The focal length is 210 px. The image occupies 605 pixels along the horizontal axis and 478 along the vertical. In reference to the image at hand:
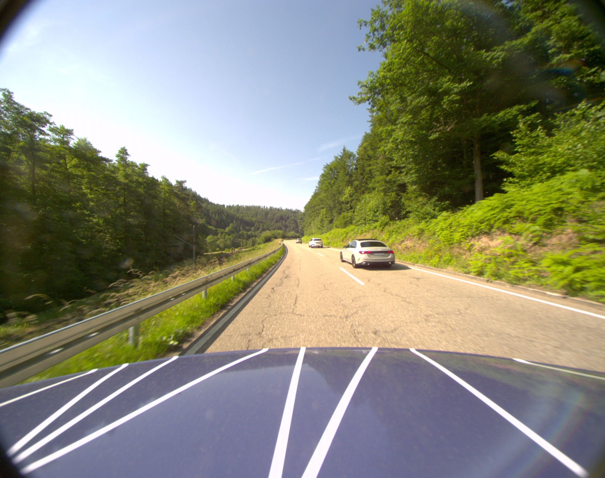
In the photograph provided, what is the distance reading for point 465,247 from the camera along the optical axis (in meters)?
9.35

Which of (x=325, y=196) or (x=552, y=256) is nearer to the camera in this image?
(x=552, y=256)

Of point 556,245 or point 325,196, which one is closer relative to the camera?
point 556,245

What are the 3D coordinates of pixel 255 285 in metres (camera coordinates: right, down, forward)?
(-1.84, 1.65, 8.00)

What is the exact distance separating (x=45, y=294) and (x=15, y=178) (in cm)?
1297

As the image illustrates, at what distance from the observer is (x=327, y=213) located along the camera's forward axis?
220 feet

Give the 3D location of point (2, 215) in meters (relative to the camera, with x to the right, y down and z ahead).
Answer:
(-27.80, -2.41, 19.59)

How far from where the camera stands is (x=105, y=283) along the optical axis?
3241 cm

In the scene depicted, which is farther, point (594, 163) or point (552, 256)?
point (594, 163)

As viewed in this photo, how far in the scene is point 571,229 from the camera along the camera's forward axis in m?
5.95

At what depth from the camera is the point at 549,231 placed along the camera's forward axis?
21.4 ft

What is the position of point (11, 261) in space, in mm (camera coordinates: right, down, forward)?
(-27493, 1916, 19996)

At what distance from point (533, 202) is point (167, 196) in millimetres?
67485

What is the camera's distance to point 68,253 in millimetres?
25436

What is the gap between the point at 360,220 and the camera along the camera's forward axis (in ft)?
102

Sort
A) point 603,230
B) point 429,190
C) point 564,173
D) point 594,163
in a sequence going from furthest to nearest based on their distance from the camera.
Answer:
point 429,190 → point 564,173 → point 594,163 → point 603,230

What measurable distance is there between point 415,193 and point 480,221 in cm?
1213

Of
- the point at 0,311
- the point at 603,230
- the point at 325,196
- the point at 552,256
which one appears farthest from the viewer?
the point at 325,196

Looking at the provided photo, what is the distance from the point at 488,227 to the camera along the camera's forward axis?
9307 mm

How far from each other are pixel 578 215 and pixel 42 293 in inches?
1668

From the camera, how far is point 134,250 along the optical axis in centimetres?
4029

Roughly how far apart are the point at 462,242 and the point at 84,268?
4750cm

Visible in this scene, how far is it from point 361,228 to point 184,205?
66.8m
